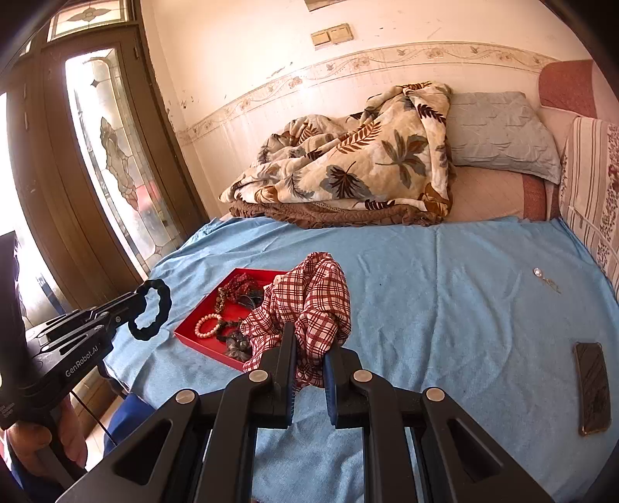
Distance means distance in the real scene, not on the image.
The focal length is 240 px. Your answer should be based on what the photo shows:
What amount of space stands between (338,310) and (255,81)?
1.198 metres

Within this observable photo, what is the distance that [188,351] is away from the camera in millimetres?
418

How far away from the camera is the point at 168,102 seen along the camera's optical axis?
1.019m

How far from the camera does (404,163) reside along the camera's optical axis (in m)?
0.540

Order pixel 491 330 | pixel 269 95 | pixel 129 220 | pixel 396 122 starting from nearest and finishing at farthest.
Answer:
1. pixel 491 330
2. pixel 396 122
3. pixel 269 95
4. pixel 129 220

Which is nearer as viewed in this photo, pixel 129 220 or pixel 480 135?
pixel 480 135

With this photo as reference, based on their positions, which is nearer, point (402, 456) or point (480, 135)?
point (402, 456)

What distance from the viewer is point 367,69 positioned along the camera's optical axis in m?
0.651

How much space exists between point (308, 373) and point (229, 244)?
2.551 feet

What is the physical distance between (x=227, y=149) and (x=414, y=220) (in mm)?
1071

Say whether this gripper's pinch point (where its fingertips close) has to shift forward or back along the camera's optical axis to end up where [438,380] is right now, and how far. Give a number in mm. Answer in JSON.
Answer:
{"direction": "forward", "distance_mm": 125}

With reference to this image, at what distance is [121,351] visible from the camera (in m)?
0.470

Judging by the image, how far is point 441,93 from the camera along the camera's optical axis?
502mm

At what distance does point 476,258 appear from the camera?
414 millimetres

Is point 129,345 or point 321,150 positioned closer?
point 129,345

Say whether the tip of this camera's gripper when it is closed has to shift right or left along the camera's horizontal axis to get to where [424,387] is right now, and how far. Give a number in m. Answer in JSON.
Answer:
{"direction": "right", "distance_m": 0.155}

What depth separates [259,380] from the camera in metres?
0.075

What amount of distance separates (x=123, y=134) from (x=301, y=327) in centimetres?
144.1

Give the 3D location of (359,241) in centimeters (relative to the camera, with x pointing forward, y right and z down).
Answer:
(61.7, 14.4, -6.9)

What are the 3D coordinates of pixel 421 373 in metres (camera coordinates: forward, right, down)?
(0.274, 0.159, 0.146)

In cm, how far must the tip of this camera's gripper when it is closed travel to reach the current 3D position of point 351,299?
32.8

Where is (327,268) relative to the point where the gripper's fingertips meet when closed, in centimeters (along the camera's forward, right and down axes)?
(0.2, 1.1, -3.6)

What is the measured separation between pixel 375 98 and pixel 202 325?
872mm

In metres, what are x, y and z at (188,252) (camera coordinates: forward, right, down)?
(0.863, -0.462, -0.057)

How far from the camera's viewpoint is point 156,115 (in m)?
0.988

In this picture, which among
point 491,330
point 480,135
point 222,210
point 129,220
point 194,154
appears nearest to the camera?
point 491,330

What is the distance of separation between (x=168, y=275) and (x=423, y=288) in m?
0.793
